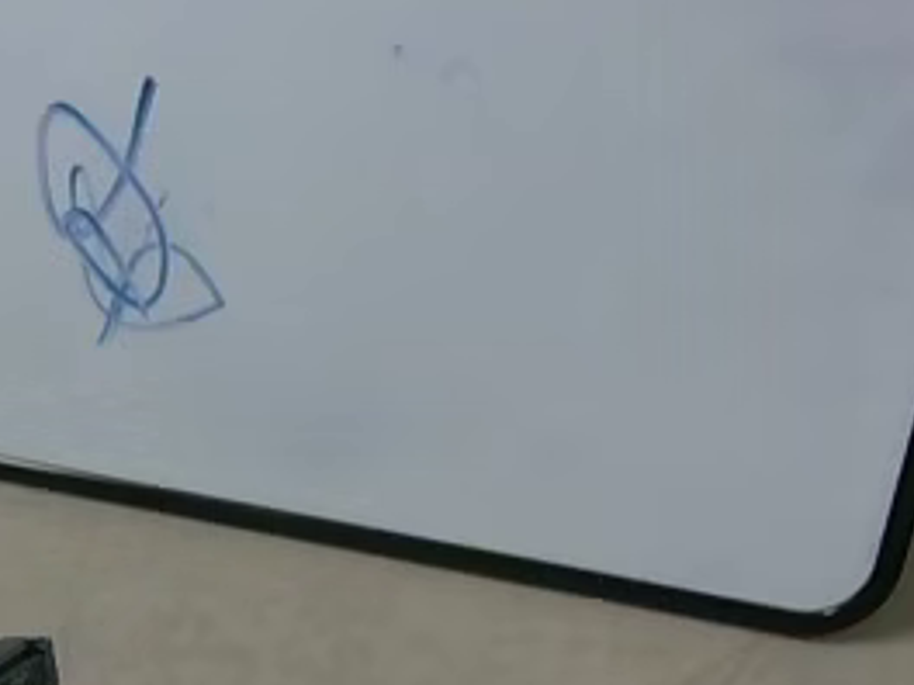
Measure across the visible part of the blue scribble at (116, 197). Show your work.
Physical size ≈ 3.3 cm
Edge pixels: (95, 127), (155, 326)
Apparent size = √((155 - 95)² + (326 - 127)²) = 208 px
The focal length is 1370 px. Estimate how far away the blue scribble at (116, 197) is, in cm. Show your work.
Distance from the camera = focal length × physical size / apparent size = 1370 × 3.3 / 208 = 21.7 cm
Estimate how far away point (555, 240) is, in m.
0.206
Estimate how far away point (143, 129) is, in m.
0.214
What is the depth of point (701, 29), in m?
0.189
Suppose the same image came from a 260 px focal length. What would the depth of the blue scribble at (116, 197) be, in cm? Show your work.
Distance from the camera = focal length × physical size / apparent size = 260 × 3.3 / 208 = 4.1 cm
